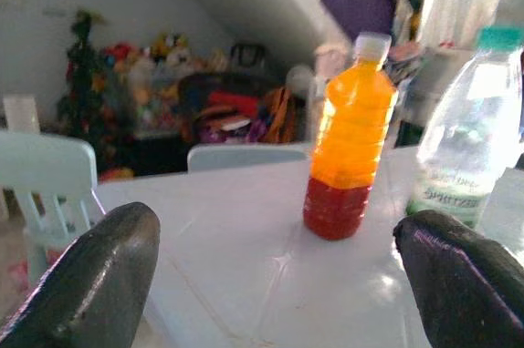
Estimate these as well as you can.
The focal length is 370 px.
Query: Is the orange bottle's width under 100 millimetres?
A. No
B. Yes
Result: B.
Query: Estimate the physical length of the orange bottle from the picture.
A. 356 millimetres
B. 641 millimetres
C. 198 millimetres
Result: C.
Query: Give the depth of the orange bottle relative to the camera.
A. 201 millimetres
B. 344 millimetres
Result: B.
